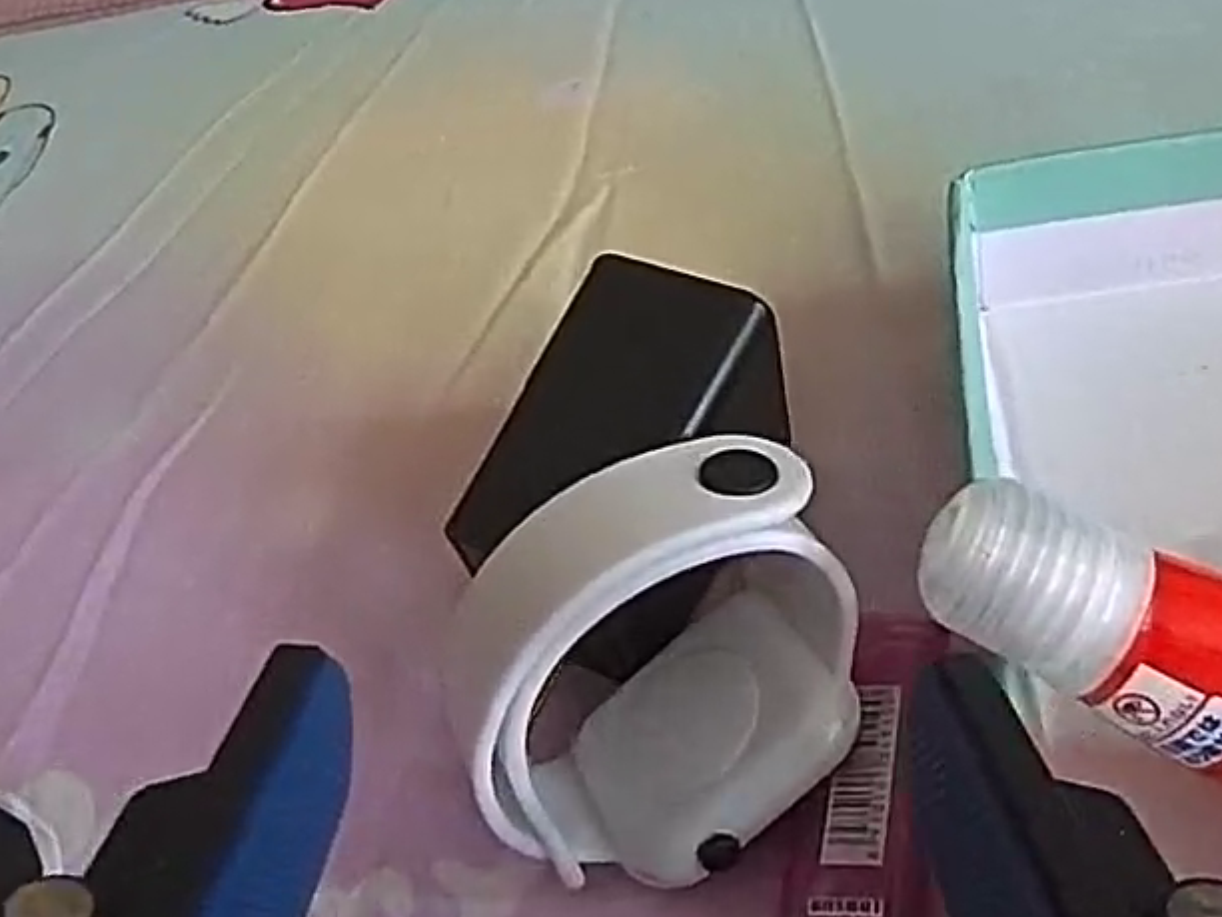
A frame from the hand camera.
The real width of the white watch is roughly 5.2 cm.
